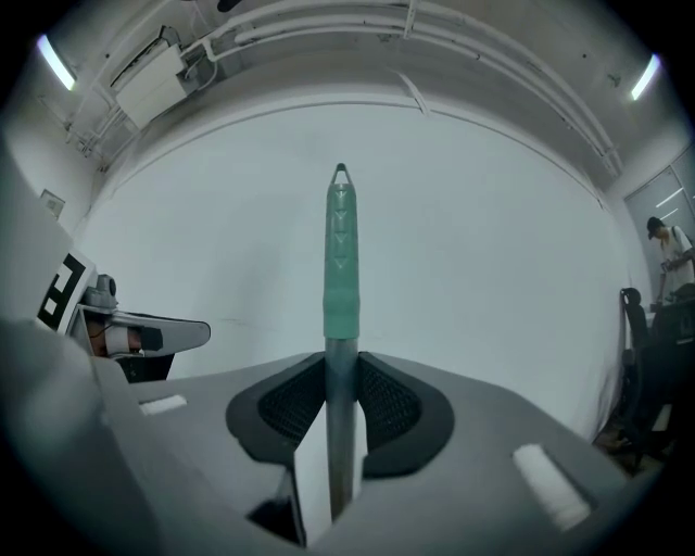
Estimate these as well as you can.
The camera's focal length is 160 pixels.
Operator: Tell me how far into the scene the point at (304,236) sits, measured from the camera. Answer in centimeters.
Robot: 40.9 cm
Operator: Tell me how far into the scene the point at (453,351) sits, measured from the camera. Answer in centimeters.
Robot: 32.9 cm
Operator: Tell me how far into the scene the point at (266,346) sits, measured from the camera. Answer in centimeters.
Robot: 34.3 cm
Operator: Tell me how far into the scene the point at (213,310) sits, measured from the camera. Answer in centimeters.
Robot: 36.6 cm
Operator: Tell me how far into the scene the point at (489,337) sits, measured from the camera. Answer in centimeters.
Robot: 33.1 cm
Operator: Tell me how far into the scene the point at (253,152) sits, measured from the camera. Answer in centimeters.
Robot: 51.5 cm
